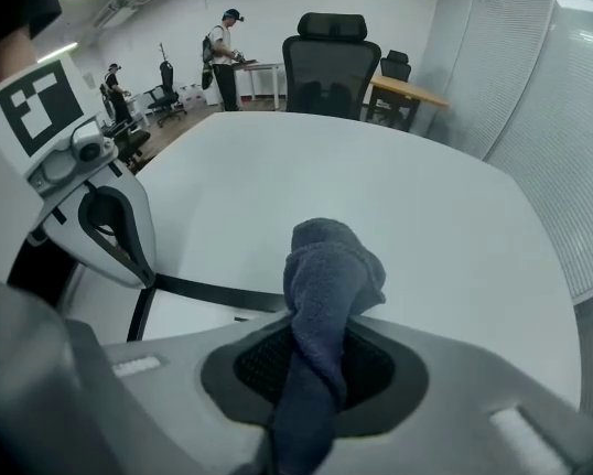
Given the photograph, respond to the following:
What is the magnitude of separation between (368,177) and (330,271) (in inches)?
7.42

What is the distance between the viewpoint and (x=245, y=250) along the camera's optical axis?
0.168 meters

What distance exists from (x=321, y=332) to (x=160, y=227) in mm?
229

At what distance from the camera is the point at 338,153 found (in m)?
0.258

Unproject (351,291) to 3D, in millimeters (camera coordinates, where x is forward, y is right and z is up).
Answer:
(93, 32, -32)

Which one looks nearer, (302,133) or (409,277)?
(409,277)

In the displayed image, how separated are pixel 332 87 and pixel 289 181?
0.952 metres

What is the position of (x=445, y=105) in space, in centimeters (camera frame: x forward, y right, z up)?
(84.3, 123.7, 112.1)

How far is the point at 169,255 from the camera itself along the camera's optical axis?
168mm

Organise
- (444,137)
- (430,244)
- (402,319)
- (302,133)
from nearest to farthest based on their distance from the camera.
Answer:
(402,319) < (430,244) < (302,133) < (444,137)

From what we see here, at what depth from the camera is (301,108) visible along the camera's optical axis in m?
0.865

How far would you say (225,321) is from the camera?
0.427 feet

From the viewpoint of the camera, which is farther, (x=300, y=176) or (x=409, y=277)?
(x=300, y=176)

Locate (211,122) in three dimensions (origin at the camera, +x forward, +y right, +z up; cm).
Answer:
(37.0, -23.4, 30.0)

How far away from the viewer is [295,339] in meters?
0.086

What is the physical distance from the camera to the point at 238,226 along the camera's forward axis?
0.185 m

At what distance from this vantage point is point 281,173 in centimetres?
23.1

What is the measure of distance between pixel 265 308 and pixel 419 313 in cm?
14.0

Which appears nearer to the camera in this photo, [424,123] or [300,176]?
[300,176]

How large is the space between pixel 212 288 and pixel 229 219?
0.081 m

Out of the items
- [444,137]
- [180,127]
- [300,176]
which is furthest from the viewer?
[180,127]

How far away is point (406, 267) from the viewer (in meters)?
0.149

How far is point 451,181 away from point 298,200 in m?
0.288
